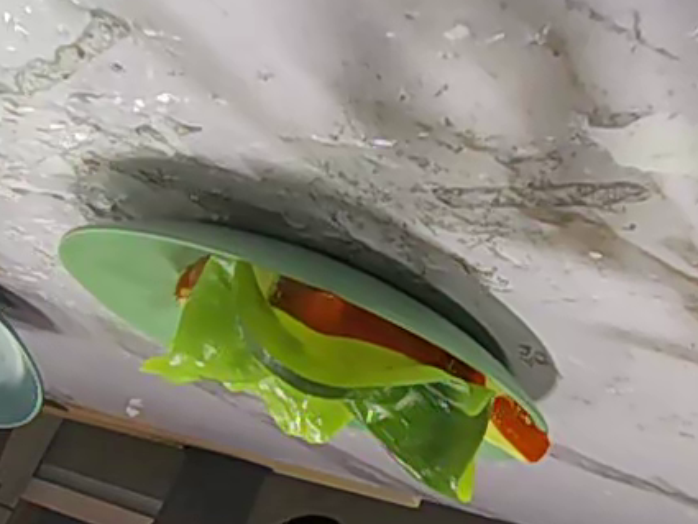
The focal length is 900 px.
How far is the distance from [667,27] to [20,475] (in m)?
0.986

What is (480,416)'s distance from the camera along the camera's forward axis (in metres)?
0.262

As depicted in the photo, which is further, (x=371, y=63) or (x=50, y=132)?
(x=50, y=132)

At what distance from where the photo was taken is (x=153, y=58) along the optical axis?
0.217 meters

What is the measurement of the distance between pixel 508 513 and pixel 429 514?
4.24 inches

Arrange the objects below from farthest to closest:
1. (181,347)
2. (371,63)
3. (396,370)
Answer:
1. (181,347)
2. (396,370)
3. (371,63)

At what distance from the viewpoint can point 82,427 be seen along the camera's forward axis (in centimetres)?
98.3

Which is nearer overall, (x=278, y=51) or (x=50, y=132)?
(x=278, y=51)

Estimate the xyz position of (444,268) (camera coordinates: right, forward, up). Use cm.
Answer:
(2.7, 25.4, -0.2)

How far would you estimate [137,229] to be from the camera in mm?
265

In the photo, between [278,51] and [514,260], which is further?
[514,260]

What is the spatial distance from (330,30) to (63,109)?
121 mm

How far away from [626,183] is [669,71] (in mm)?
36

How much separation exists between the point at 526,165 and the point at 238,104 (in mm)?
71

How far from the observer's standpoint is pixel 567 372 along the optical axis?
288 millimetres

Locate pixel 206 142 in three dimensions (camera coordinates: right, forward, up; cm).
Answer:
(-3.6, 24.5, 3.0)

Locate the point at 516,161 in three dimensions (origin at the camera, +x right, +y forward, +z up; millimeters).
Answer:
(35, 187, 20)

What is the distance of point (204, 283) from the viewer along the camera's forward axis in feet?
0.870

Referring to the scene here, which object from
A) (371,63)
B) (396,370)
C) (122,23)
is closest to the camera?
(371,63)

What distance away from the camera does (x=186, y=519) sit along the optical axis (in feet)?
2.740

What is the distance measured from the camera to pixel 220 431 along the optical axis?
0.778 meters

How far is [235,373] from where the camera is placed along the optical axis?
277mm
